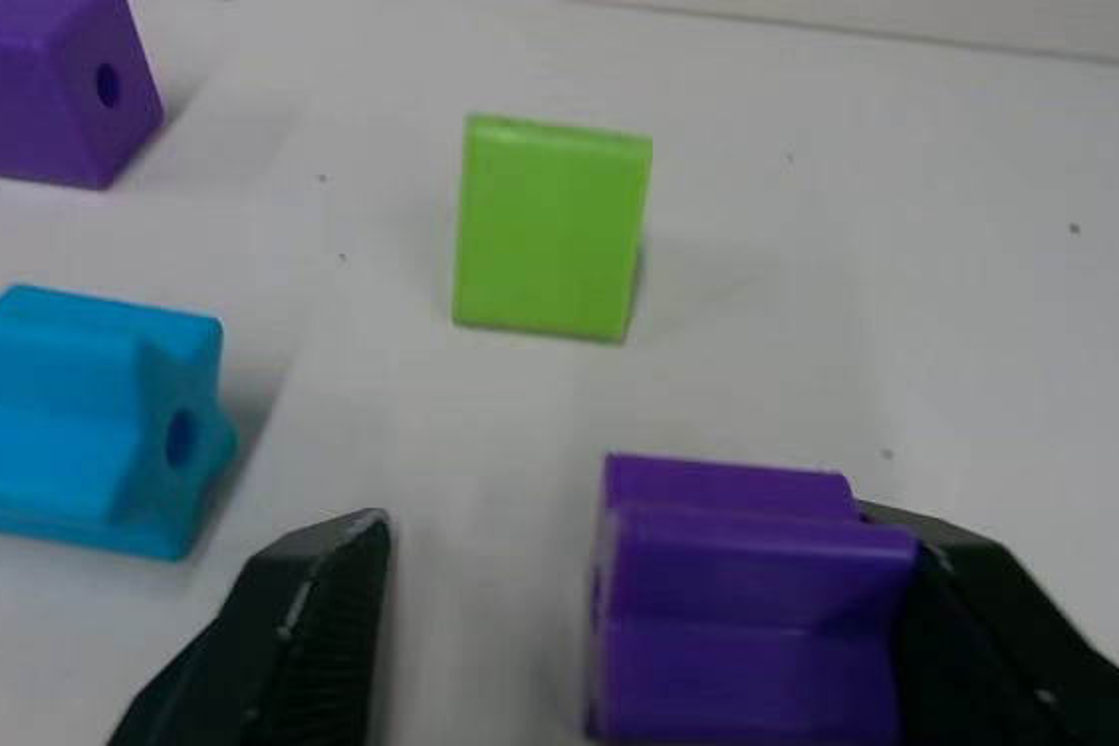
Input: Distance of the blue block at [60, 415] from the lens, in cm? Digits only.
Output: 9
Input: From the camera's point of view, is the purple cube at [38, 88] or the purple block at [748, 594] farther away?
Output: purple cube
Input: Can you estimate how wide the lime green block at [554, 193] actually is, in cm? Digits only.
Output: 3
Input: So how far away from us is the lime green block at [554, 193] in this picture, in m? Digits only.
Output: 0.12
